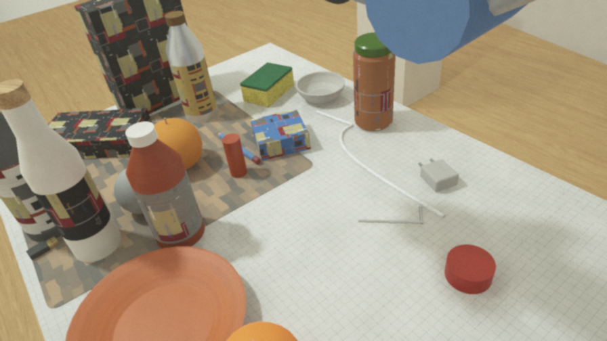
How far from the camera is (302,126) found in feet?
2.255

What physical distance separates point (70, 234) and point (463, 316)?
1.472 feet

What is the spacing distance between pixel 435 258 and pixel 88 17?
0.620 m

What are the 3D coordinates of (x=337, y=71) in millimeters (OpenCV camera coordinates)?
(211, -613, 2731)

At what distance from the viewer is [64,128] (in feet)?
2.425

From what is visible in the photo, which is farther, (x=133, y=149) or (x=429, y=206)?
(x=429, y=206)

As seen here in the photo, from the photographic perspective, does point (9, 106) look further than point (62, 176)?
No

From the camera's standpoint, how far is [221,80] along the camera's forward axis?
90.0cm

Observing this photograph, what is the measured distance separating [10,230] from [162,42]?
38.5 centimetres

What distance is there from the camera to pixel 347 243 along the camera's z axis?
1.771 feet

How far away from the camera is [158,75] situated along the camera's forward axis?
2.633ft

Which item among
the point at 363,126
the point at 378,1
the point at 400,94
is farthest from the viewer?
the point at 400,94

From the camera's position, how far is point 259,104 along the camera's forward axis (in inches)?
31.76

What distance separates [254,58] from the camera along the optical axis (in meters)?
0.967

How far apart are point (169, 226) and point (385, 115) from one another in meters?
0.365

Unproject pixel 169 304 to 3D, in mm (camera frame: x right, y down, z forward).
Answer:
(-148, 148, 491)

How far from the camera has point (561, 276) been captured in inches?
18.75

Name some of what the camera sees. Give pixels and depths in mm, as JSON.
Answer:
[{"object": "bottle", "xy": [162, 189], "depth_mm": 491}, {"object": "box", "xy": [132, 49], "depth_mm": 750}, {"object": "plug", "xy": [41, 248], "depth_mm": 567}, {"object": "bowl", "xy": [320, 86], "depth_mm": 831}]
